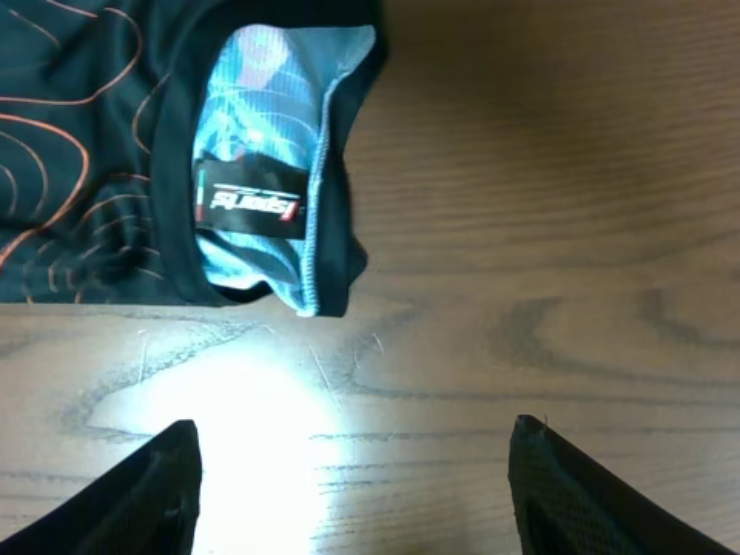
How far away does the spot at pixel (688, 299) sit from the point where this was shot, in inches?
11 in
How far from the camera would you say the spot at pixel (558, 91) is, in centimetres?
25 cm
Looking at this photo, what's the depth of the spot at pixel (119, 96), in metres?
0.22 m
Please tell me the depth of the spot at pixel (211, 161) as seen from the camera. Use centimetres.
22 cm
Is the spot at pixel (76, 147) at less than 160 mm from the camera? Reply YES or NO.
NO
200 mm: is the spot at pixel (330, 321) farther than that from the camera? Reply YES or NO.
YES
